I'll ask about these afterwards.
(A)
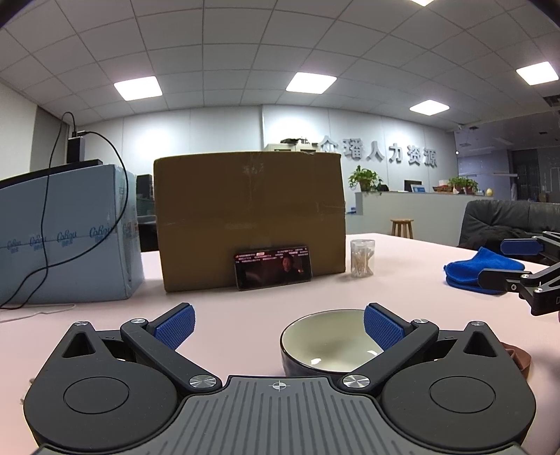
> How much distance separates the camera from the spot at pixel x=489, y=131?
412 centimeters.
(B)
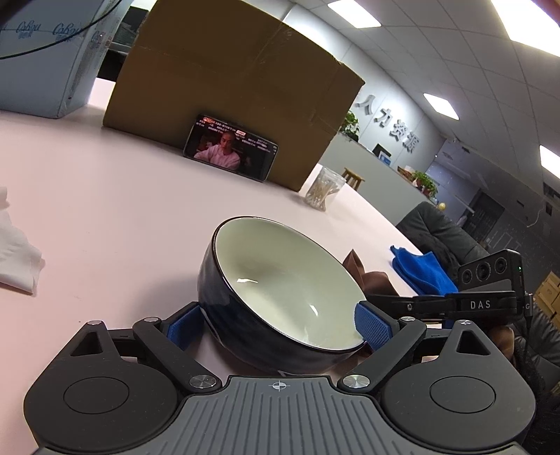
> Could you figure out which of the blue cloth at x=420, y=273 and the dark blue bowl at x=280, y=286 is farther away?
The blue cloth.
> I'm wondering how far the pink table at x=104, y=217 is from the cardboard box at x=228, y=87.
31 centimeters.
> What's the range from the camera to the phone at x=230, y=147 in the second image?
42 centimeters.
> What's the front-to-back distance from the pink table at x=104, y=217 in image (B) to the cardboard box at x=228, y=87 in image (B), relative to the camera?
19 centimeters.
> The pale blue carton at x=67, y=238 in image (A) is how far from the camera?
41 centimeters.
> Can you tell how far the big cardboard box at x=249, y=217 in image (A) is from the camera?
54 centimeters.
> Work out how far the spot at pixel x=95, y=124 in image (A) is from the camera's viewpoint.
341 centimeters.
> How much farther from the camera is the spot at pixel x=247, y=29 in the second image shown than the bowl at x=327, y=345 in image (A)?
7 centimeters.
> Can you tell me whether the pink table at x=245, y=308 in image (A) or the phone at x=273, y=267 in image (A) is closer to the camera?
The pink table.
